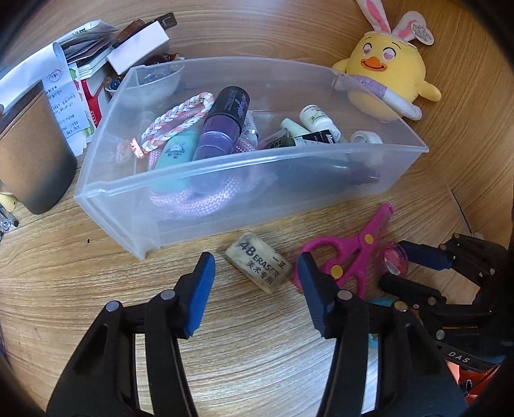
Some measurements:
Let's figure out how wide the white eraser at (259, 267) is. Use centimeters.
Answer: I'd estimate 2.5 centimeters.
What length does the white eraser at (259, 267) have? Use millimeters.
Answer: My estimate is 42 millimeters.
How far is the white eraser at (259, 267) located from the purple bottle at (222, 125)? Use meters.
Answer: Estimated: 0.090 meters.
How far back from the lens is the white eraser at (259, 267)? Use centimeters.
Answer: 12.3 centimeters, roughly.
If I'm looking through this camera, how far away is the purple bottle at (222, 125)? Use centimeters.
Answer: Somewhere near 10.6 centimeters.
